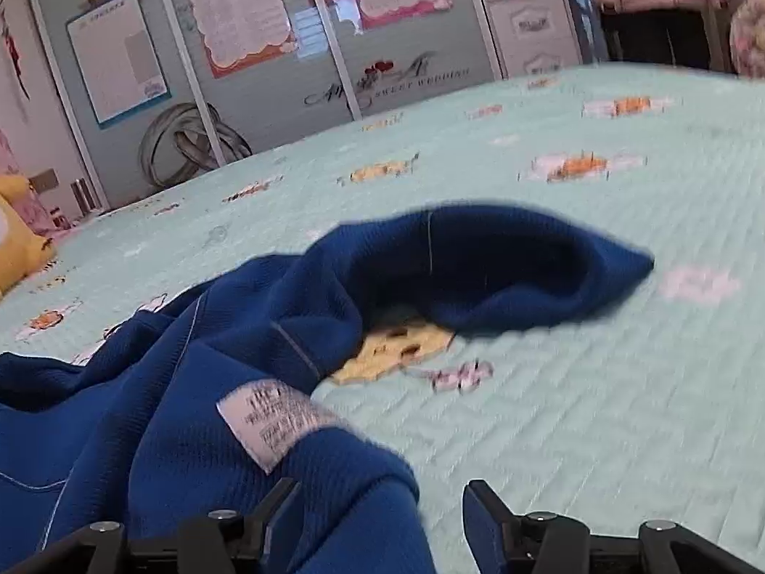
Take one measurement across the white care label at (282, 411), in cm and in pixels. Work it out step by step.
True span: about 3.3 cm
Edges: (238, 440), (307, 396)
Apparent span = sqrt((307 - 238)^2 + (440 - 396)^2) = 82 px
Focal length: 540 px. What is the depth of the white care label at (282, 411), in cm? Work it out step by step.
Depth = focal length * true span / apparent span = 540 * 3.3 / 82 = 21.7 cm
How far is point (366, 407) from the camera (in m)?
0.295
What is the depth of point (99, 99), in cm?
215.3
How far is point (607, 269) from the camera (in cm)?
29.6
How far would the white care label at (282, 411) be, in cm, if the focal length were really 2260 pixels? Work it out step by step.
Depth = focal length * true span / apparent span = 2260 * 3.3 / 82 = 91.0 cm
